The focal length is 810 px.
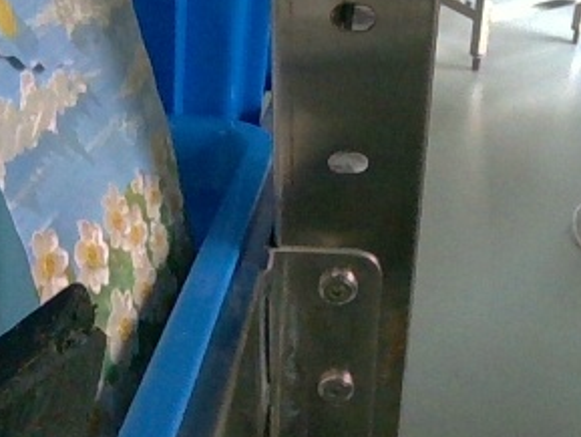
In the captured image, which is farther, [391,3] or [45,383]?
[391,3]

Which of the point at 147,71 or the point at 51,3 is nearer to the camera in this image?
the point at 51,3

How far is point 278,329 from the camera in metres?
0.295

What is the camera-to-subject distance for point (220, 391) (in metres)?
0.229

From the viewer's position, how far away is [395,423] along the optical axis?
327mm

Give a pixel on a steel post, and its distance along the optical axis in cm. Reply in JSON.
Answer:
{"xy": [364, 35], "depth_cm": 22.7}

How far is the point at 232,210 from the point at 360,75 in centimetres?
9.2

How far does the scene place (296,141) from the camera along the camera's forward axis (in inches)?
9.79

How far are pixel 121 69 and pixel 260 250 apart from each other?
7.9cm

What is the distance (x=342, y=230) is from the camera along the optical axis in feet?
0.880

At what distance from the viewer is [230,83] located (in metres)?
0.400

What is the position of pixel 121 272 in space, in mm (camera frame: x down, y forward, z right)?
(15, 246, -49)

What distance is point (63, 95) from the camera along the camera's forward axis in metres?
0.220

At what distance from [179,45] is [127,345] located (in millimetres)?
185

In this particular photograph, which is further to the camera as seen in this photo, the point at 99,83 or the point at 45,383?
the point at 99,83

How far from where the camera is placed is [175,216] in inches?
11.80

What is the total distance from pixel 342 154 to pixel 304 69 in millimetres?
31

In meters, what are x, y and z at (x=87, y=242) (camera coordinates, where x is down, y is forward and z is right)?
(0.006, 0.225, -0.054)
